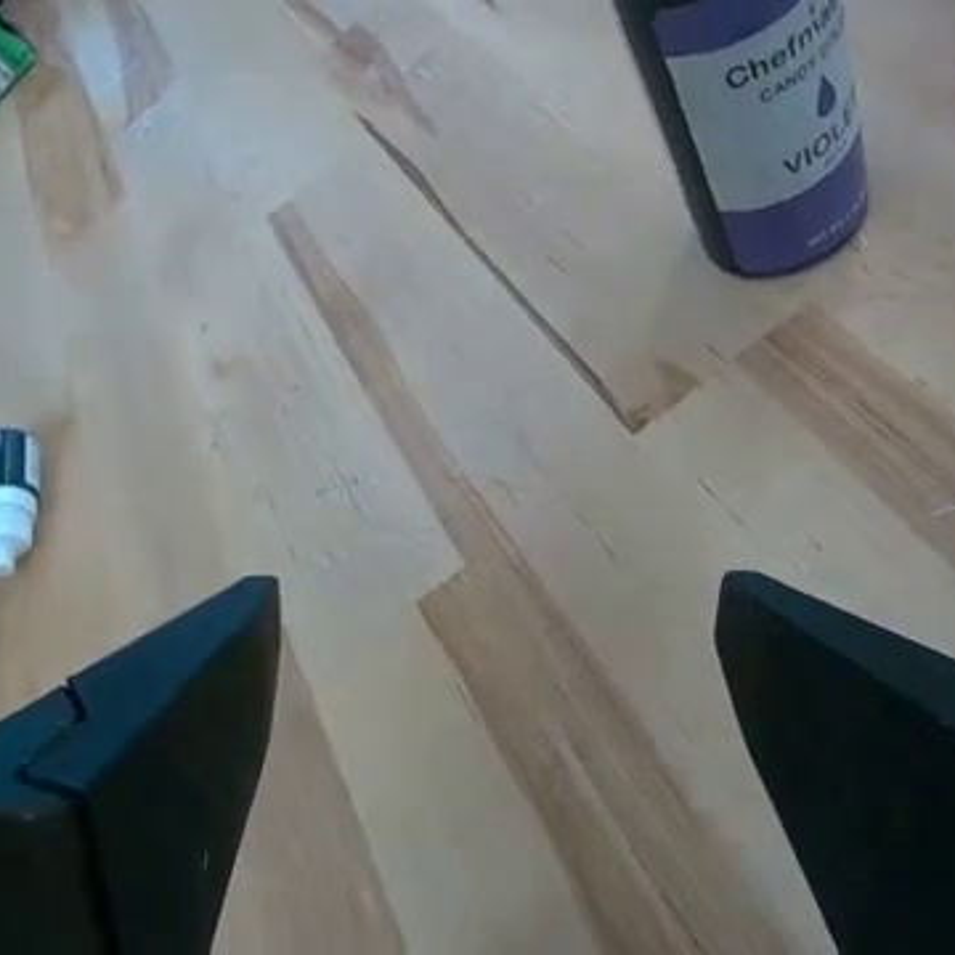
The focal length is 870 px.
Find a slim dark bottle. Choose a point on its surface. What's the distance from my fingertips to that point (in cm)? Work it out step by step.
Where the fingertips would meet: at (520, 620), depth ≈ 10.9 cm
Slim dark bottle: at (760, 133), depth ≈ 14.7 cm
Ahead = object depth - fingertip depth = 14.7 - 10.9 = 3.8 cm
Right of the fingertips ≈ 4.5 cm
Down from the fingertips ≈ -7.7 cm
Total distance = sqrt(ahead^2 + right^2 + down^2) = sqrt(3.8^2 + 4.5^2 + (-7.7)^2) = 9.7 cm
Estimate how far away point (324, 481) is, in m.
0.214
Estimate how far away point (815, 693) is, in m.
0.085
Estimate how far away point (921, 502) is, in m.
0.144
